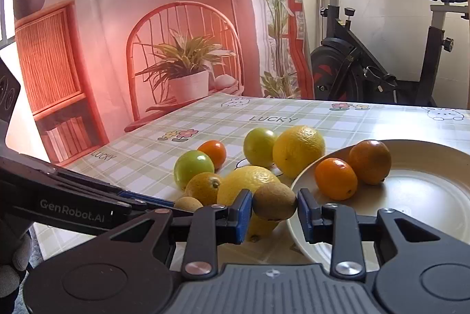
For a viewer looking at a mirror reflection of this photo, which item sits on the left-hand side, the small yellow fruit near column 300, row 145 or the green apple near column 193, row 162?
the small yellow fruit
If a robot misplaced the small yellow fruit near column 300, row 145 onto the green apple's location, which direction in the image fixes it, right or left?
right
